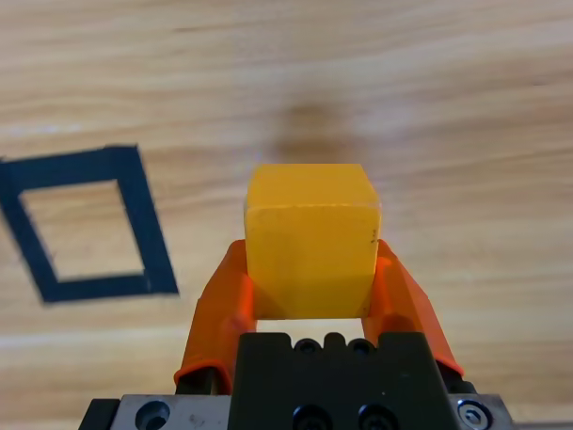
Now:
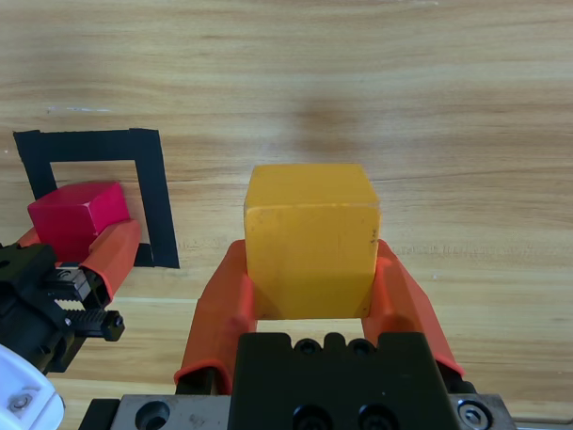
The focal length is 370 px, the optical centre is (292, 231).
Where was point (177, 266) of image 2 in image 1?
[176, 292]
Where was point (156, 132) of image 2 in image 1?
[135, 147]
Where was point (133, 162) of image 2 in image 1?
[114, 182]
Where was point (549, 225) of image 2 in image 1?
out of view
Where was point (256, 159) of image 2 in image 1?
[253, 167]
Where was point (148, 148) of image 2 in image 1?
[128, 166]
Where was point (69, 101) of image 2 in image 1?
[33, 121]
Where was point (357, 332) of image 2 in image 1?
hidden
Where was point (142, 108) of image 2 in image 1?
[117, 121]
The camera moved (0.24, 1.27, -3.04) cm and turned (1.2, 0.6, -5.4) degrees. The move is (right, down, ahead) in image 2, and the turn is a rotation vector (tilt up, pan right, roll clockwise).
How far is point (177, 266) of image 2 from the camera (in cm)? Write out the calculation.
Same point in image 1: (176, 292)
Lens distortion: small
Corrected for the turn = (176, 292) rotated by (-1.2, -0.6, 5.4) degrees = (166, 289)
Parallax in y = 289 - 266 = 23 px
Pixels from centre = 289 - 231 = 58 px
Depth = (focal length · move down - pixels from centre · move ahead) / parallax = (370 · 1.27 - 58 · (-3.04)) / 23 = (469.9 - (-176.32)) / 23 = 646.22 / 23 = 28.1 cm
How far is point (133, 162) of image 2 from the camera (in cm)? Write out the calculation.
Same point in image 1: (114, 182)
Lens distortion: small
Corrected for the turn = (114, 182) rotated by (-1.2, -0.6, 5.4) degrees = (115, 173)
Parallax in x = 115 - 133 = -18 px
Pixels from centre = 115 - 292 = -177 px
Depth = (focal length · move right - pixels from centre · move ahead) / parallax = (370 · 0.24 - (-177) · (-3.04)) / (-18) = (88.8 - 538.08) / (-18) = -449.28 / (-18) = 25.0 cm
